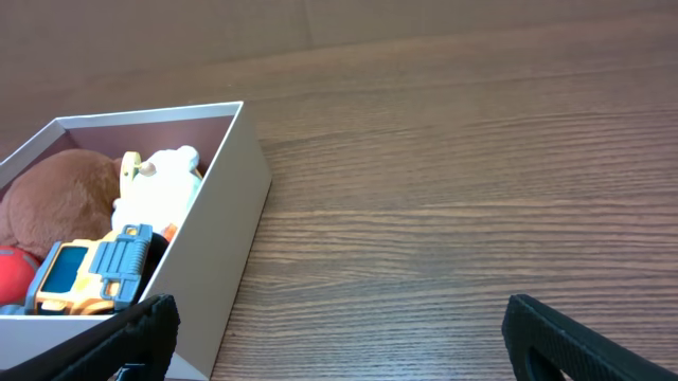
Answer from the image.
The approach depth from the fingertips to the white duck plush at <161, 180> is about 6.8 in.
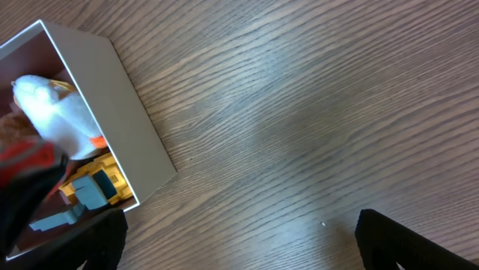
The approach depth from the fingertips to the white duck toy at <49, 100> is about 6.9 in.
